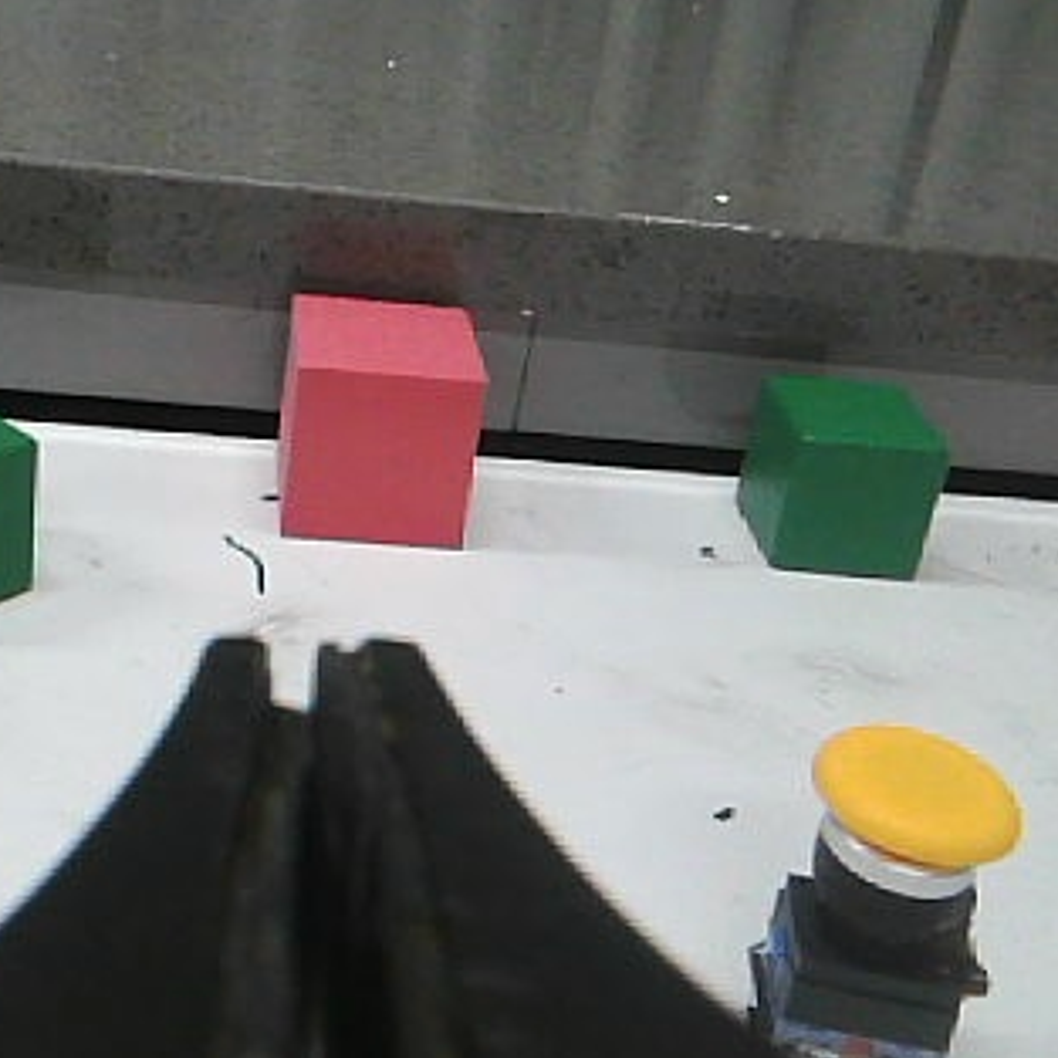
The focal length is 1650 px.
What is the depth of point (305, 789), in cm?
11.0
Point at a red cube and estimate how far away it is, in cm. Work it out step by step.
Pixel: (383, 380)
Edge pixels: (371, 538), (391, 306)
Apparent size = sqrt((391 - 371)^2 + (538 - 306)^2) = 233 px
True size: about 7.7 cm
Distance from the camera = focal length * true size / apparent size = 1650 * 7.7 / 233 = 54.5 cm
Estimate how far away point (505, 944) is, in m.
0.078
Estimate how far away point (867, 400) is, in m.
0.555
